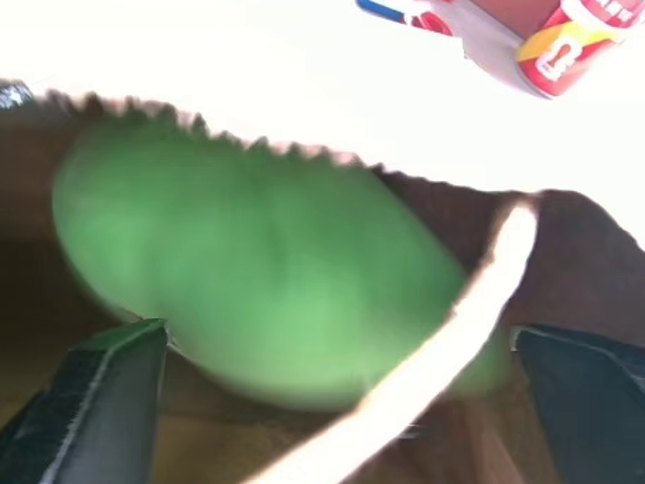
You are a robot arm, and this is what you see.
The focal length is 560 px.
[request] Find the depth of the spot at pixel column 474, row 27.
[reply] 47.4 cm.
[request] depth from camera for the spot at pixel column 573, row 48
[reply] 43.4 cm.
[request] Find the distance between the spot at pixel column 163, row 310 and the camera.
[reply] 10.3 cm.
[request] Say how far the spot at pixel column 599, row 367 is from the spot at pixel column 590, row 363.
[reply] 0.2 cm.
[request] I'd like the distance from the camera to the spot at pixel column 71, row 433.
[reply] 6.1 cm.
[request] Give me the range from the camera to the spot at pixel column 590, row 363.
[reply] 8.2 cm.
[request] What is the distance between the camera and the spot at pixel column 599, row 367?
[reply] 8.0 cm.
